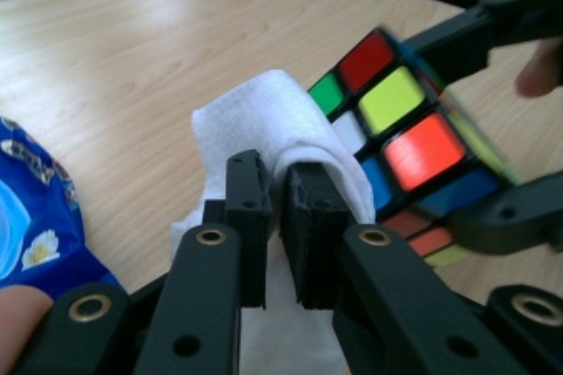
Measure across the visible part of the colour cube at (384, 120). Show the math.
Physical size ≈ 6.5 cm
Edge pixels: (338, 62), (454, 208)
Size in the image = sqrt((454 - 338)^2 + (208 - 62)^2) = 186 px
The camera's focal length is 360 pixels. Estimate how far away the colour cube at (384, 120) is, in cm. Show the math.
Distance = focal length * physical size / size in the image = 360 * 6.5 / 186 = 12.6 cm
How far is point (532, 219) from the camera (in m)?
0.085
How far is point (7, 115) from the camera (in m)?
0.263
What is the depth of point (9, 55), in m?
0.323
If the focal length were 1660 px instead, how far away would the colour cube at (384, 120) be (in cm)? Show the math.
Distance = focal length * physical size / size in the image = 1660 * 6.5 / 186 = 58.0 cm
